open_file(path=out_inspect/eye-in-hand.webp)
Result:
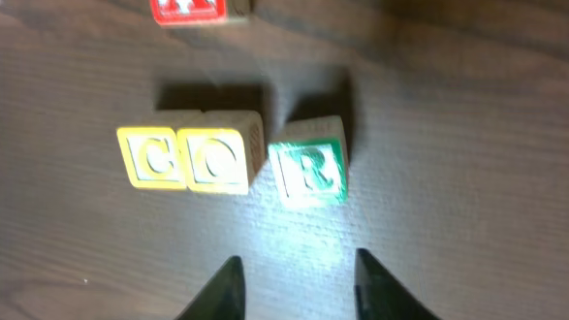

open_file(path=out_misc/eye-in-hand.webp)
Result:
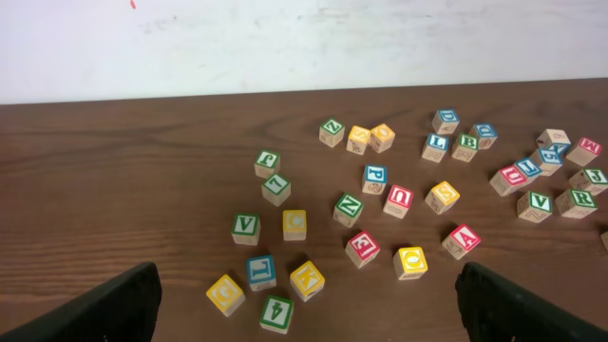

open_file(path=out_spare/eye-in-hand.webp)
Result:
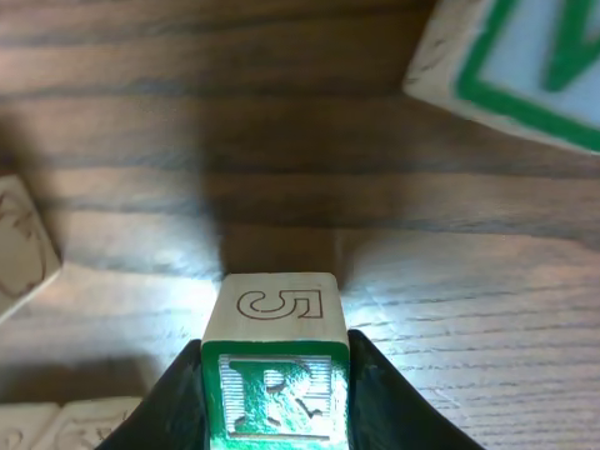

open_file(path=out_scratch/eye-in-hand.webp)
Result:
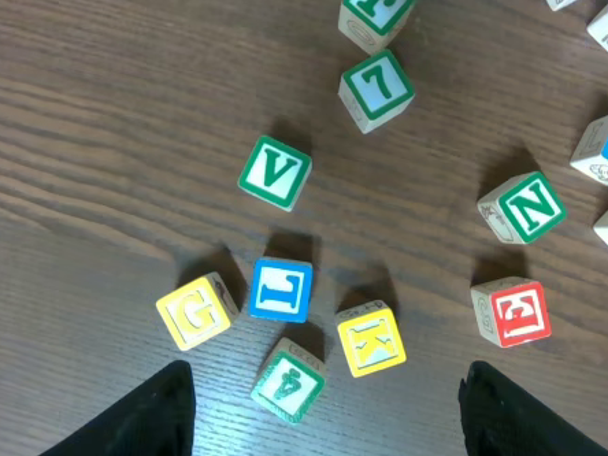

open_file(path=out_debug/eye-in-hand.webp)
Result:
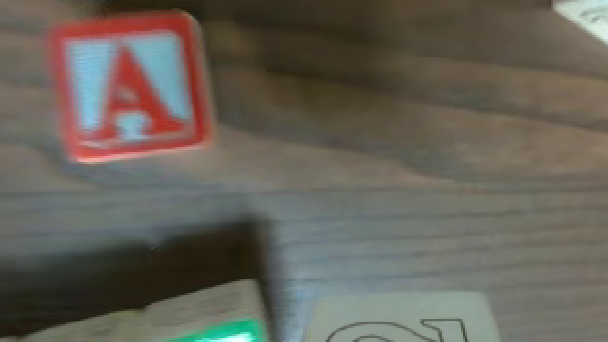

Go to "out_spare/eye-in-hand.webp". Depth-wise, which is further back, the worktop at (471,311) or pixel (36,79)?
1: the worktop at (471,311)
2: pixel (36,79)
1
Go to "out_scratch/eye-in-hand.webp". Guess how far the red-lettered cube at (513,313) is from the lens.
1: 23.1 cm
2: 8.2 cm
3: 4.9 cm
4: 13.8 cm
1
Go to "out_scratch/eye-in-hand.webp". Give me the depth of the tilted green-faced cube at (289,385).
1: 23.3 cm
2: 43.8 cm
1
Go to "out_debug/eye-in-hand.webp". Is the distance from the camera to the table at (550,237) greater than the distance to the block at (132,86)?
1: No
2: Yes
2
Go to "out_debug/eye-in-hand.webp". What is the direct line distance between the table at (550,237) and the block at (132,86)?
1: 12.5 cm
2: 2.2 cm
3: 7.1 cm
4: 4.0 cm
1
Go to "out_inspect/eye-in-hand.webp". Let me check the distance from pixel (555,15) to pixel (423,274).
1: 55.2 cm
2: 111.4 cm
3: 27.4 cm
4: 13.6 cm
4
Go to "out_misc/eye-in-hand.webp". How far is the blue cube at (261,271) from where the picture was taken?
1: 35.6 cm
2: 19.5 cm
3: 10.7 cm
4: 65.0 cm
1
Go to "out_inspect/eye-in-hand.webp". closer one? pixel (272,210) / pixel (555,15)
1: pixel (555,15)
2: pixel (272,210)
1
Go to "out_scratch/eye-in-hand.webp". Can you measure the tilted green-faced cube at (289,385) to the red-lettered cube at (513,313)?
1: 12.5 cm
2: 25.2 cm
1
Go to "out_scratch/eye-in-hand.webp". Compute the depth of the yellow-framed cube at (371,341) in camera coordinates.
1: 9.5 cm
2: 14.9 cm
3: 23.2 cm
3
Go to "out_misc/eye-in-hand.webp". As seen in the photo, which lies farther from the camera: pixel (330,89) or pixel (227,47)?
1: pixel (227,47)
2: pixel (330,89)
2
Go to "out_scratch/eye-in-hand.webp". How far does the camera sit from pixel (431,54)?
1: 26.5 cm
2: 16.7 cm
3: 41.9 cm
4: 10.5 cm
1
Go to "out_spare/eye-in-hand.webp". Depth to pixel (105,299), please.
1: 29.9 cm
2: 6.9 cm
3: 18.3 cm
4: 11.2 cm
4
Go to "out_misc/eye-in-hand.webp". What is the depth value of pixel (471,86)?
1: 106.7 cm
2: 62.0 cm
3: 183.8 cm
2
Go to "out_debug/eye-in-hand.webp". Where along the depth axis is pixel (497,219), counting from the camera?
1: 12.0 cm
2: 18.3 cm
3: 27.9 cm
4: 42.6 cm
2
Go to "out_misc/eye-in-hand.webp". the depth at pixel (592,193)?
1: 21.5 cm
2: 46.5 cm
2
